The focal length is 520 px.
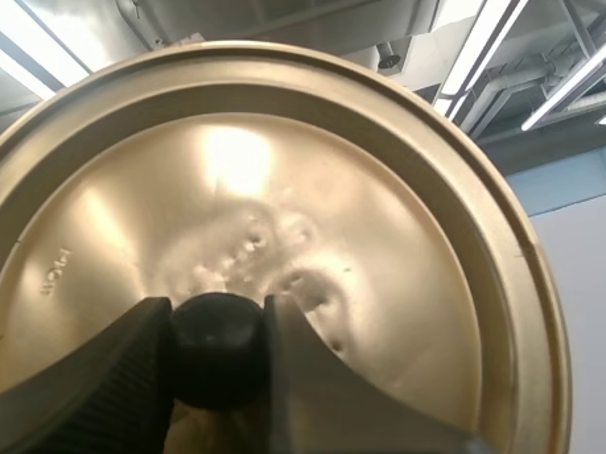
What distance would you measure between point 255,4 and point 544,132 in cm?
489.8

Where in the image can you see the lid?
[244,162]

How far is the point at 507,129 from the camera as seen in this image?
6.016 metres

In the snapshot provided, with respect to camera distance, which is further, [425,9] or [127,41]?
[425,9]

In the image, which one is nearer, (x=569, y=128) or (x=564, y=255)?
(x=564, y=255)

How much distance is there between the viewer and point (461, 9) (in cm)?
262.0

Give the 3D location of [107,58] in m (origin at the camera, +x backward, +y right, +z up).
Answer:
(-2.203, -0.872, 0.751)

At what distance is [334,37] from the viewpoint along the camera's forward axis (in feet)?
8.349

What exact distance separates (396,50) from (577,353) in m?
3.135

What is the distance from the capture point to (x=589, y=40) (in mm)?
4320

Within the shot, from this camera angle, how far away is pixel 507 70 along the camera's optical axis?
194.96 inches

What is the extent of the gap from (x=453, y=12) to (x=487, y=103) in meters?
2.820

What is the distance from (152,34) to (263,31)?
0.506 metres

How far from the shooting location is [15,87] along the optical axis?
88.08 inches

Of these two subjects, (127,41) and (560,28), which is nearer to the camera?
(127,41)

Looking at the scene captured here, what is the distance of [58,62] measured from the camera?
184.8 centimetres

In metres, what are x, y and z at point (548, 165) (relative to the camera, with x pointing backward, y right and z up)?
(-5.948, 2.804, 0.709)

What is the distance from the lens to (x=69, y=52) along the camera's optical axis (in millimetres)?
1846
